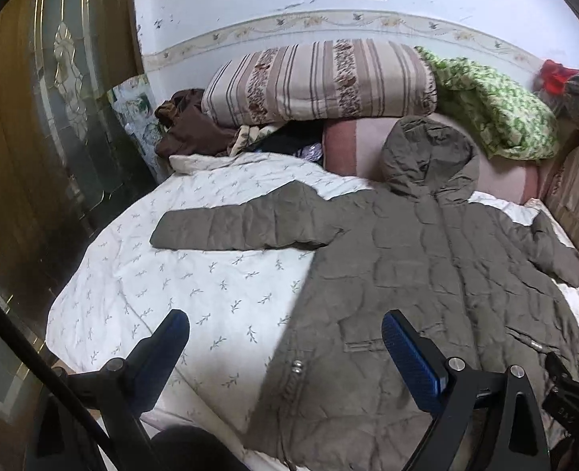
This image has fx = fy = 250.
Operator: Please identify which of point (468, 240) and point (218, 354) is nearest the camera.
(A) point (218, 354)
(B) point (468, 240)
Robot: A
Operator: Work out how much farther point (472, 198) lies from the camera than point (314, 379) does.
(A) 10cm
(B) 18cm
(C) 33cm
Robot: C
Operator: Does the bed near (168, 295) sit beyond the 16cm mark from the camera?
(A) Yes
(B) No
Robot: A
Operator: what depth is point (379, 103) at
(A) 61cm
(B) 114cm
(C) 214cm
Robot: A
